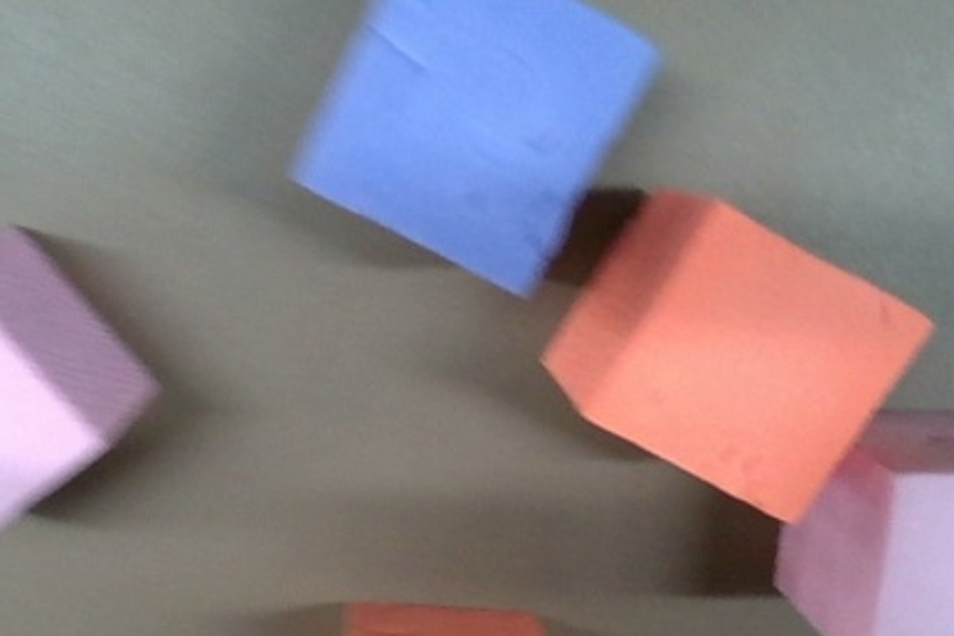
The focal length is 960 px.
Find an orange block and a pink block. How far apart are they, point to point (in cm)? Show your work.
Orange block: at (718, 348), depth ≈ 22.7 cm
Pink block: at (952, 553), depth ≈ 24.4 cm
Offset across the image ≈ 8.4 cm
Depth offset = 24.4 - 22.7 = 1.7 cm
Total distance = √(offset across the image² + depth offset²) = √(8.4² + 1.7²) = 8.6 cm
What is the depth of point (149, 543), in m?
0.30
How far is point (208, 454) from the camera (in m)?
0.29
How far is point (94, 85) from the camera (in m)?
0.26
